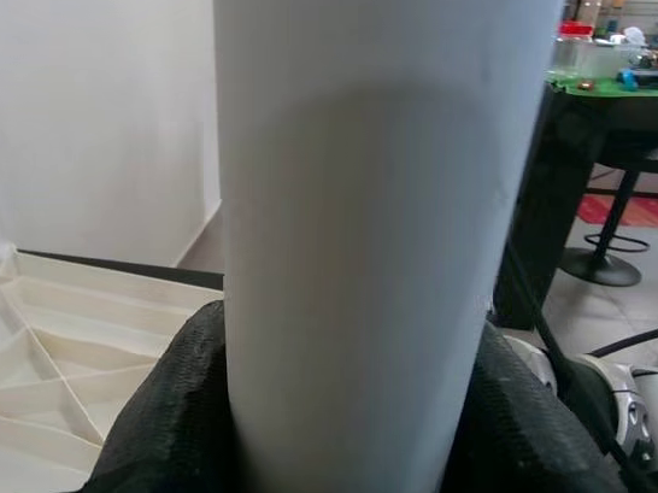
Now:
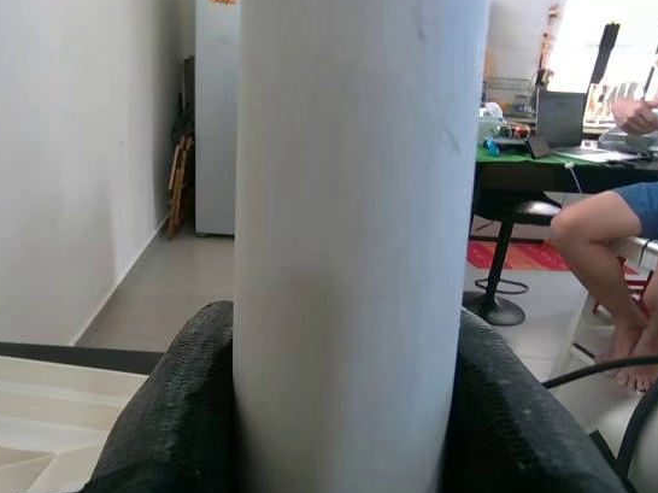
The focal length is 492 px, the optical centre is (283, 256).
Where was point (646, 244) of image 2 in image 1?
out of view
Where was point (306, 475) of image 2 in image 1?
moved
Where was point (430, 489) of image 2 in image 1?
on the gripper
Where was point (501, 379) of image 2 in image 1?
on the gripper
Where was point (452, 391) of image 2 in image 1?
on the gripper
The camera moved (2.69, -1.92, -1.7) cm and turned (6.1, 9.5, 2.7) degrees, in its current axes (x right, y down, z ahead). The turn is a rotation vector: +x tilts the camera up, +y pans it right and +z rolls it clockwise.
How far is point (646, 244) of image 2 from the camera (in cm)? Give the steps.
Same point in image 1: out of view, so can't triangulate
Depth: about 107.2 cm
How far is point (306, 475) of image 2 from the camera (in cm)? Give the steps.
Same point in image 1: it moved, so can't triangulate
Depth: about 6.1 cm
